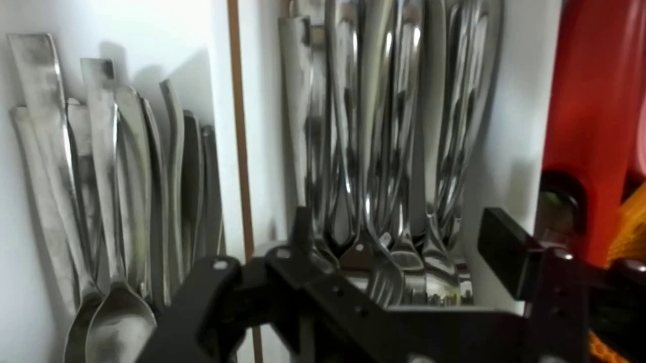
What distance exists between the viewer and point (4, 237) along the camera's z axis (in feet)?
0.587

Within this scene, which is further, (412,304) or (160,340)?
(412,304)

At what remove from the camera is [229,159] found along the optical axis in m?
0.154

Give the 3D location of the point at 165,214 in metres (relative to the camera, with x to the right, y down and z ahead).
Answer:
(-0.082, 0.017, 0.191)

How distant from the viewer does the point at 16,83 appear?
7.04 inches

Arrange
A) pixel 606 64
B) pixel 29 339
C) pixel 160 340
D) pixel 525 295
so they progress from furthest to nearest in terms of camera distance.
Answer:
1. pixel 29 339
2. pixel 606 64
3. pixel 525 295
4. pixel 160 340

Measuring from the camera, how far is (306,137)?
17.8 cm

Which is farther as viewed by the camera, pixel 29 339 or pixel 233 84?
pixel 29 339

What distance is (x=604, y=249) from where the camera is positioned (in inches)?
6.65

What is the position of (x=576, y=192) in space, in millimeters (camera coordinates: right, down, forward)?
(115, 5, 169)

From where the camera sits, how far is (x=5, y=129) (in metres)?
0.178

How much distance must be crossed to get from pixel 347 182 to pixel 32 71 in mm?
160

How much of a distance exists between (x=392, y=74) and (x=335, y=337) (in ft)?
0.428

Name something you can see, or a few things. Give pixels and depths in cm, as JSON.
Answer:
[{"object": "spoon", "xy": [120, 322], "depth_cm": 18.7}, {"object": "white fork tray", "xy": [525, 116], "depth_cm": 16.0}]

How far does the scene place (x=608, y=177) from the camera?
0.162m

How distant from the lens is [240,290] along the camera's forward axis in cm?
11.0

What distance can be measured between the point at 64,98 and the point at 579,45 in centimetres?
23.8

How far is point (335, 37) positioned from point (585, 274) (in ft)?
0.438
